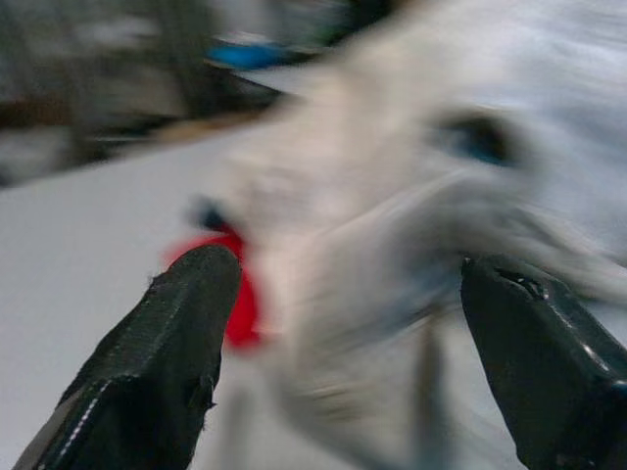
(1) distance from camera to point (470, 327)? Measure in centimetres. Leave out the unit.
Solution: 9.8
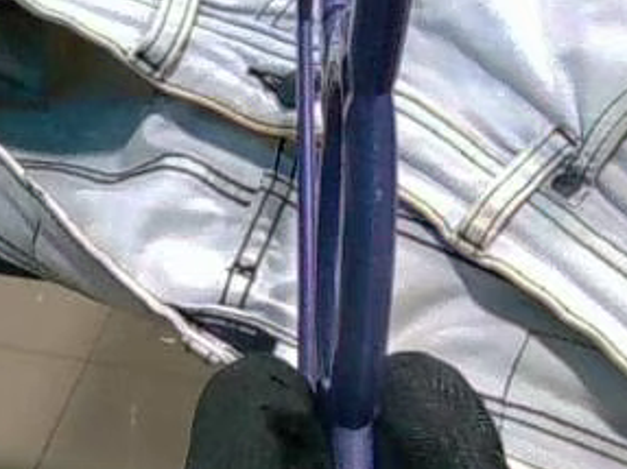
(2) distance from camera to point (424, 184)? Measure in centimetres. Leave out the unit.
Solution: 28.8
